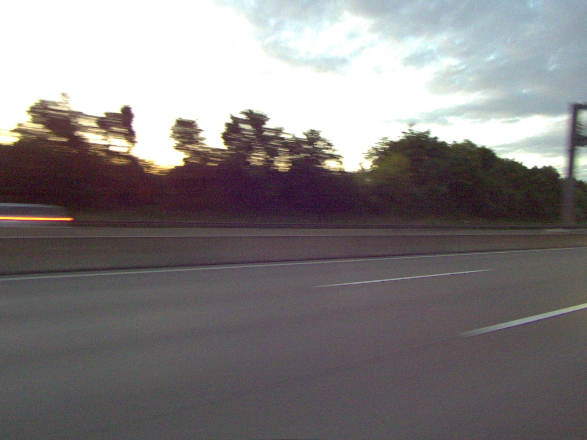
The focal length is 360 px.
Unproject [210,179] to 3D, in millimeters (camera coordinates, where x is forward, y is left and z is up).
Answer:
(38346, 8886, 4110)

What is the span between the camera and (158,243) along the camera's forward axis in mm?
10132

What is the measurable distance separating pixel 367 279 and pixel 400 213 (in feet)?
151

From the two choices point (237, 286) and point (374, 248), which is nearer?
point (237, 286)

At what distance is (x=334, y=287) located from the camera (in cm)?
783

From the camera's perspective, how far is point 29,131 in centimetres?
3131

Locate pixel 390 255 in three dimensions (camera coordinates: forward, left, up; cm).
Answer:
(1490, -399, -141)

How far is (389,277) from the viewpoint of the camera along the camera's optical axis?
924cm

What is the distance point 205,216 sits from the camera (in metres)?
35.5

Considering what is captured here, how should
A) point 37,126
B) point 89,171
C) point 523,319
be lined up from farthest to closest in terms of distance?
point 37,126 → point 89,171 → point 523,319

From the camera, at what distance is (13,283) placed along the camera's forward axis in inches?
286

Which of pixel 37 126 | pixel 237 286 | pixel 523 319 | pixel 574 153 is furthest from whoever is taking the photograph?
pixel 37 126

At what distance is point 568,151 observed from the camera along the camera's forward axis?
2841cm

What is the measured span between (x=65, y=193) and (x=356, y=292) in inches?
1264

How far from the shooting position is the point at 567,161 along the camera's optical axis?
28.3 m

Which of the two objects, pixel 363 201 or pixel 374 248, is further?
pixel 363 201

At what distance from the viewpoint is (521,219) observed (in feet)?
235

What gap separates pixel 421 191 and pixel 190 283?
182 feet

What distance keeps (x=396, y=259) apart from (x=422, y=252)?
3111 millimetres

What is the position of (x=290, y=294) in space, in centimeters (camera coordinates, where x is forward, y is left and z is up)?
(702, 7, -139)

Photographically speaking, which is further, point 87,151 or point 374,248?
point 87,151

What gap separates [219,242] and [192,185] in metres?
26.9

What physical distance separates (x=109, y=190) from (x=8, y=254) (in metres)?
26.0
